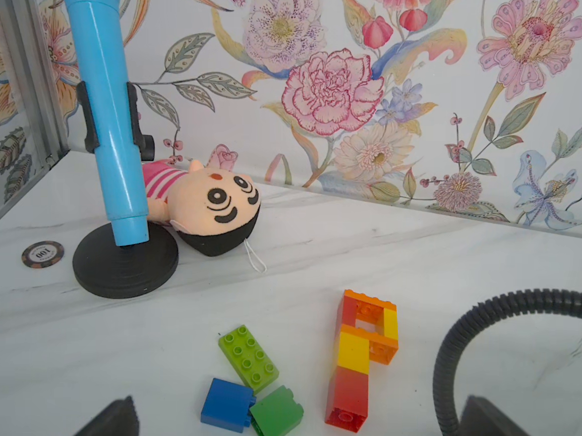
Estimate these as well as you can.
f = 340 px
Input: If the photo were mistakenly rotated 180 degrees and then flipped left-to-right, which side of centre would the plush doll be on, left or right?
Output: left
Input: Rotating the picture 90 degrees counterclockwise, which would sit farther left, the plush doll or the blue brick at pixel 229,401?
Output: the plush doll
